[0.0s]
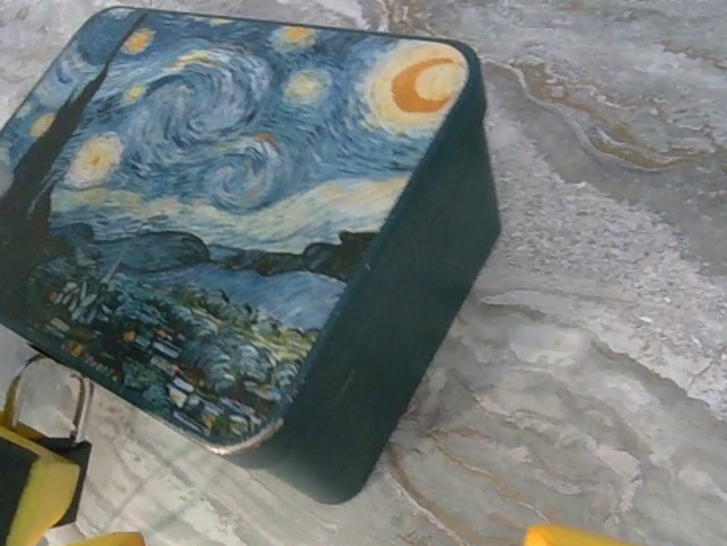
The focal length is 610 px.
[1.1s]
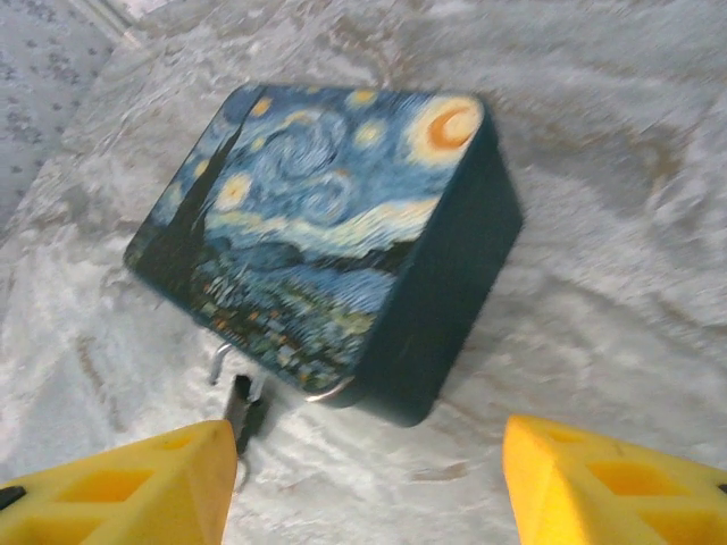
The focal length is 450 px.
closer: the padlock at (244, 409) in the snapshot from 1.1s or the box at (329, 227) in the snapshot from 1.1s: box
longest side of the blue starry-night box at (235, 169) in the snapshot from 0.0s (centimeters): 18.1
